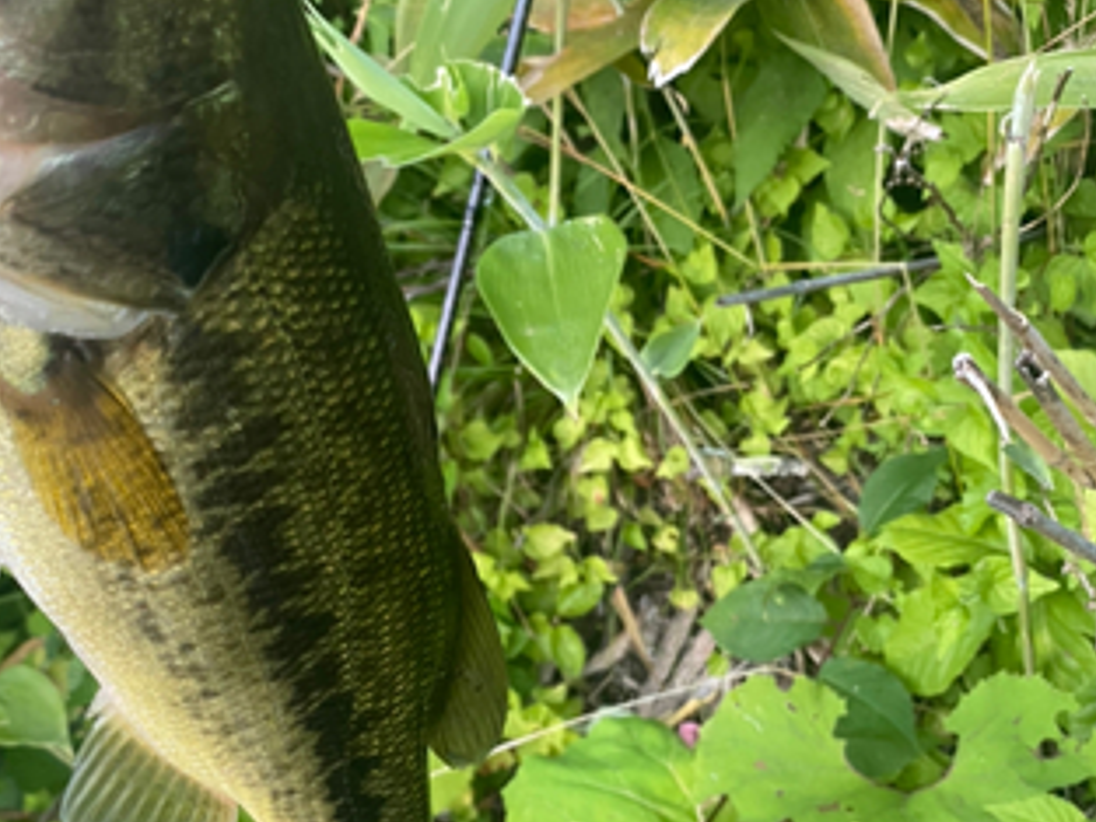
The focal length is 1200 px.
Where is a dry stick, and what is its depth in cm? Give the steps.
Pixel: (831, 281)
Opposite edges: (719, 302), (940, 264)
Span in the image = √((940 − 719)² + (302 − 264)²) = 224 px
Physical span ≈ 13.2 cm
Depth = focal length × physical span ÷ span in the image = 1200 × 13.2 ÷ 224 = 70.7 cm
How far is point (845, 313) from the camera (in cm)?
82.7
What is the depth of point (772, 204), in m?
0.84
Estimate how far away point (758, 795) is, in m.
0.70
